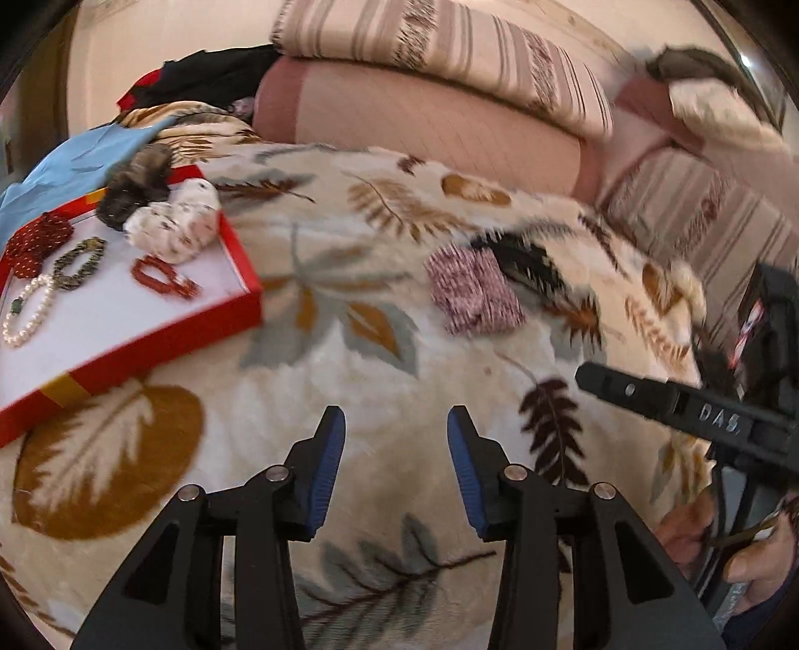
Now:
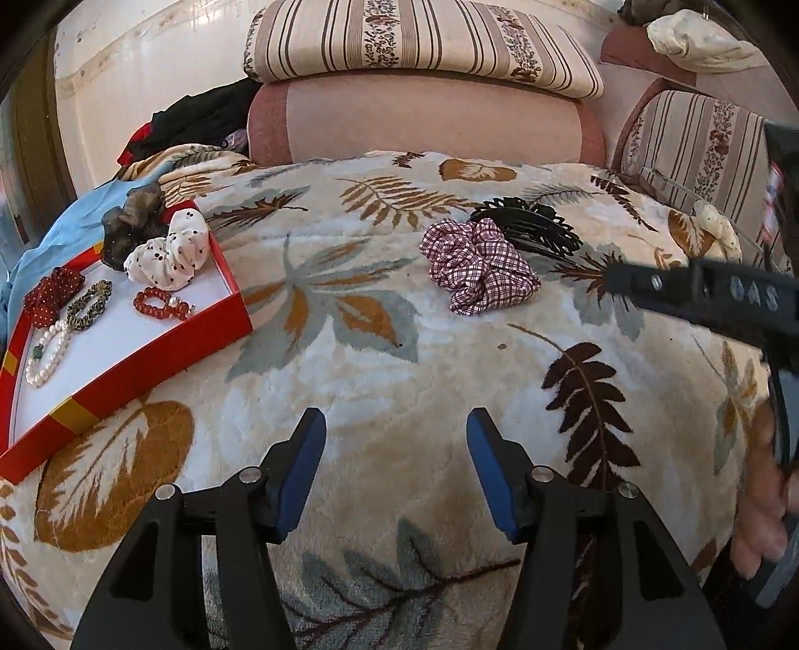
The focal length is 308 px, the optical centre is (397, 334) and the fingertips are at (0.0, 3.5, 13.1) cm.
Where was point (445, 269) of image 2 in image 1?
[447, 292]
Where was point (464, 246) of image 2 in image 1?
[466, 274]
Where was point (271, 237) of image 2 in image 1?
[279, 225]
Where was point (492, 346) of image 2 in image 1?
[480, 370]
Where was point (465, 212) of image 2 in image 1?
[464, 234]
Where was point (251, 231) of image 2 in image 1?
[258, 214]
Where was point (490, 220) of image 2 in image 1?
[490, 252]
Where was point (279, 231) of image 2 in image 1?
[287, 220]
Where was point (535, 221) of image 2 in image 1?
[528, 259]
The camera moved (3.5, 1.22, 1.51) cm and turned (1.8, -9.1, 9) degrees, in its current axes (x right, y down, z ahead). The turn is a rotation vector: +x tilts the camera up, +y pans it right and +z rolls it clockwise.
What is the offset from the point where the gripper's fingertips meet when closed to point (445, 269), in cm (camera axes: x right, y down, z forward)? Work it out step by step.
Same point in image 1: (447, 292)
Lens distortion: small
Without the rotation = (447, 292) rotated by (-1.8, 9.1, -9) degrees = (492, 289)
Parallax in x = 492 - 445 = 47 px
Pixels from centre = 492 - 397 = 95 px
Depth = (focal length · move right - pixels from centre · move ahead) / parallax = (308 · 3.5 - 95 · 1.51) / 47 = (1078 - 143.45) / 47 = 934.55 / 47 = 19.9 cm
Right of the camera = (x - centre x) · depth / focal length = (445 - 397) · 19.9 / 308 = 3.1 cm
Down from the camera = (y - centre y) · depth / focal length = (269 - 334) · 19.9 / 308 = -4.2 cm
Offset = (right, down, depth) - fingertips = (3.1, -4.2, 19.9) - (0.0, 3.5, 13.1) = (3.1, -7.7, 6.8) cm
Between the fingers? no
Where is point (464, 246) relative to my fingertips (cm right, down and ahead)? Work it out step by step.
Same point in image 1: (466, 274)
Lens distortion: small
Without the rotation = (466, 274) rotated by (-1.8, 9.1, -9) degrees = (509, 267)
Parallax in x = 509 - 464 = 45 px
Pixels from centre = 509 - 397 = 112 px
Depth = (focal length · move right - pixels from centre · move ahead) / parallax = (308 · 3.5 - 112 · 1.51) / 45 = (1078 - 169.12) / 45 = 908.88 / 45 = 20.2 cm
Right of the camera ≈ 4.6 cm
Down from the camera ≈ -6.0 cm
Offset = (right, down, depth) - fingertips = (4.6, -6.0, 20.2) - (0.0, 3.5, 13.1) = (4.6, -9.5, 7.1) cm
Between the fingers? no
